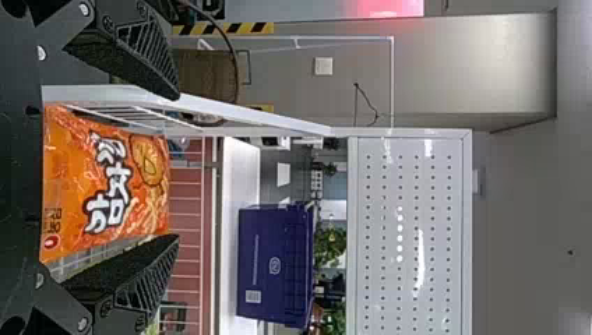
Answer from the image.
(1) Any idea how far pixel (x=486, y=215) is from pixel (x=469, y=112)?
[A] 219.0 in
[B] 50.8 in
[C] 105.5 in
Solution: B
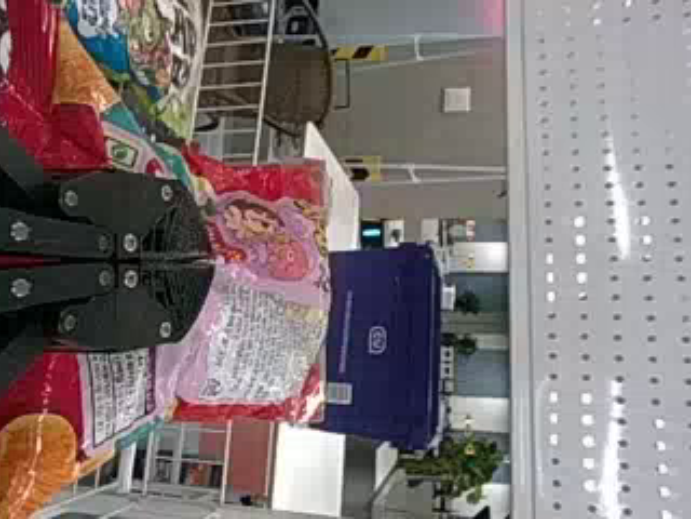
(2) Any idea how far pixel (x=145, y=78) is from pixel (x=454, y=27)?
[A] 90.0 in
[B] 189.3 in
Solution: A
